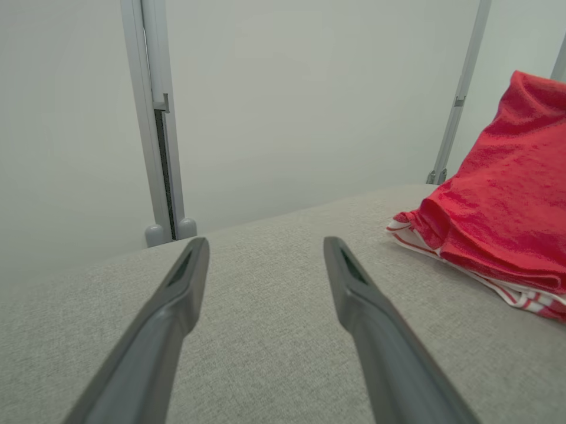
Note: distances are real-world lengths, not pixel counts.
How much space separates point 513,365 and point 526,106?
9.64 inches

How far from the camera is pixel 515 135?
0.297m

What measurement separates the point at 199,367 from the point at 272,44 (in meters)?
0.622

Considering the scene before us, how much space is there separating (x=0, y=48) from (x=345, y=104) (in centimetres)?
68.8

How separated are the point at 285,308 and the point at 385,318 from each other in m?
0.165

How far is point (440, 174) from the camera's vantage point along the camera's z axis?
3.710 feet

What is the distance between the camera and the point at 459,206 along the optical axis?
0.285 metres

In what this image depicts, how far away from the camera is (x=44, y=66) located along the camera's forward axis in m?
0.425

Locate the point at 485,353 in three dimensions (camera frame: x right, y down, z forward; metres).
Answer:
(0.139, 0.097, 0.194)

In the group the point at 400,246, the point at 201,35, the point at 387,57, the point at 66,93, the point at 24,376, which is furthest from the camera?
the point at 387,57

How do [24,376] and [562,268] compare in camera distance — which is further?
[562,268]

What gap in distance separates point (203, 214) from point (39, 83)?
370mm

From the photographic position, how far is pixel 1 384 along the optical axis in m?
0.155

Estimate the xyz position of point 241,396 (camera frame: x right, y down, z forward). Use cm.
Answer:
(-2.4, 10.6, 15.8)

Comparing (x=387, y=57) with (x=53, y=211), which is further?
(x=387, y=57)

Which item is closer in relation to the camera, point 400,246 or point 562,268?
point 562,268

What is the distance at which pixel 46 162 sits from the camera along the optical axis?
46.9cm

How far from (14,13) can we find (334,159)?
2.297 ft

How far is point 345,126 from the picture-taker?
0.801 meters

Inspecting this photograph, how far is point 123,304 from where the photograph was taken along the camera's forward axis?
0.737 feet

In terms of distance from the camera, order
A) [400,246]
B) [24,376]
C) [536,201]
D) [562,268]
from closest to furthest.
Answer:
[24,376], [562,268], [536,201], [400,246]

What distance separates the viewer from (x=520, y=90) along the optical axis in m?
0.289

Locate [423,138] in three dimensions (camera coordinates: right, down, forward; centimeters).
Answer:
(47.8, -25.2, 101.2)
